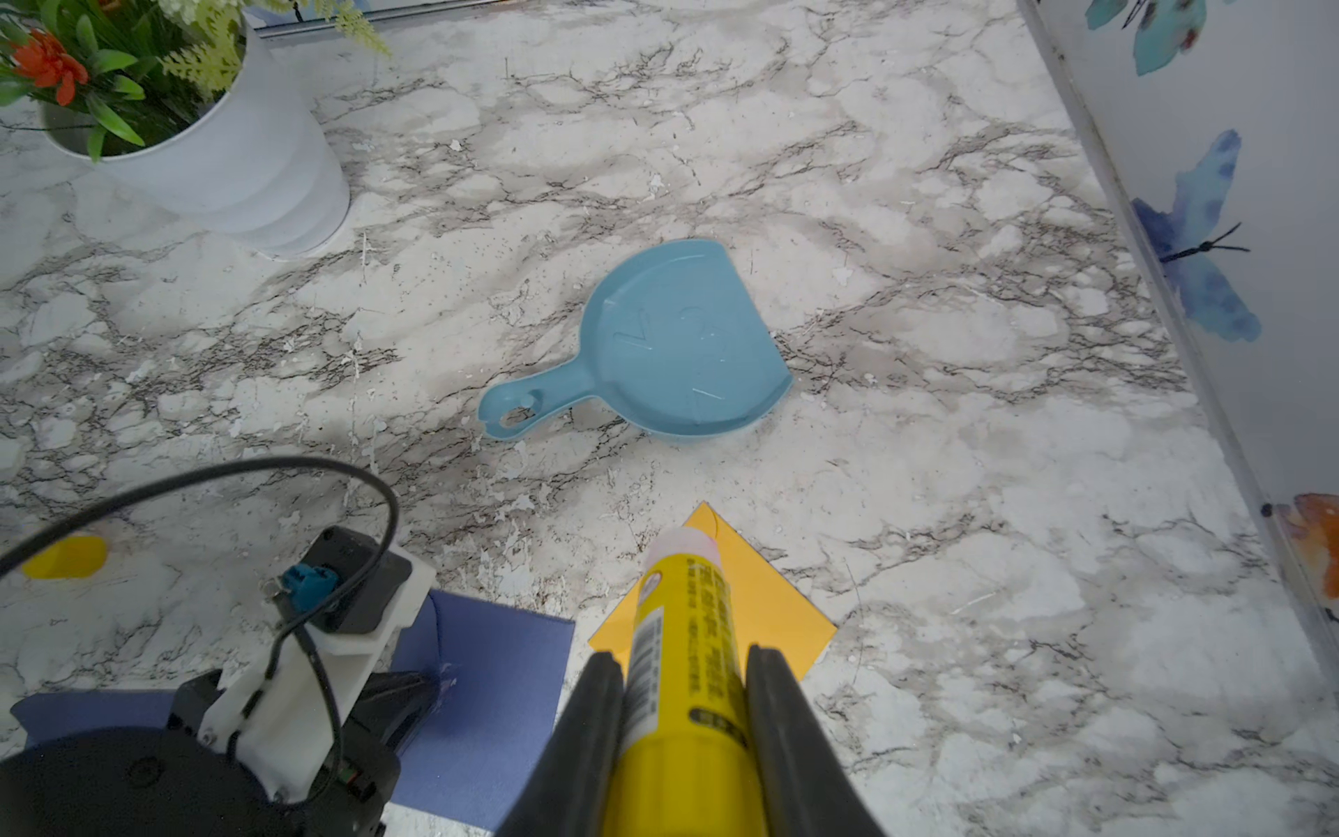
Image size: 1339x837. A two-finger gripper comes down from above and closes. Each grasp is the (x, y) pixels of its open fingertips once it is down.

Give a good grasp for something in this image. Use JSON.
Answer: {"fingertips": [[732, 402], [757, 443]]}

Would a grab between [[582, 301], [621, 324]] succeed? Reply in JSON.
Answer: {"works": true}

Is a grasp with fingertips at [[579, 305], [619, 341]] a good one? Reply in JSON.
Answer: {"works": true}

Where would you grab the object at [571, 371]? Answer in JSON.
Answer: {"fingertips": [[577, 308], [621, 345]]}

